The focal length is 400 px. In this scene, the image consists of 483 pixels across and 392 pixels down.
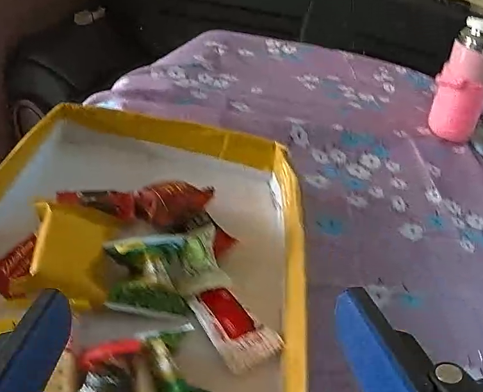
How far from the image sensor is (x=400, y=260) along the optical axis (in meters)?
0.329

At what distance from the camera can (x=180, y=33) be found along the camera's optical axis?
152.3cm

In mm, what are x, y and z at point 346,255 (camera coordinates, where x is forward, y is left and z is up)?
(324, -89, -50)

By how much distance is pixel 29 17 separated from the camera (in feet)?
3.898

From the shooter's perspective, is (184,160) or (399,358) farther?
(184,160)

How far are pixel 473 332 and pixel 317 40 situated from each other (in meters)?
1.399

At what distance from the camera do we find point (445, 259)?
1.109 feet

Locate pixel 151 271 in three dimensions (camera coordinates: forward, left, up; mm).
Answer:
(239, 56, -47)

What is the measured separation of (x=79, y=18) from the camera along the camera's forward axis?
55.17 inches

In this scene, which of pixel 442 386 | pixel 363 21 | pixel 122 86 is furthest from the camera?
pixel 363 21

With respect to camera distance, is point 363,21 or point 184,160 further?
point 363,21

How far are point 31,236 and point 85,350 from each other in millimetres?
103

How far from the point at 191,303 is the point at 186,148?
0.555ft

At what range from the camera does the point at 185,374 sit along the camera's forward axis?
21.5 centimetres

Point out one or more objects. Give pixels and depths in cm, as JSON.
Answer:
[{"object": "snacks", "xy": [145, 278], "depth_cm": 23.7}, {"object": "yellow tray", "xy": [296, 278], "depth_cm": 25.5}]

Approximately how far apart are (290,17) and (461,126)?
1123 mm

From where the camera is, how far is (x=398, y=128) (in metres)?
0.540

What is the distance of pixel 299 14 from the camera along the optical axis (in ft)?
4.744
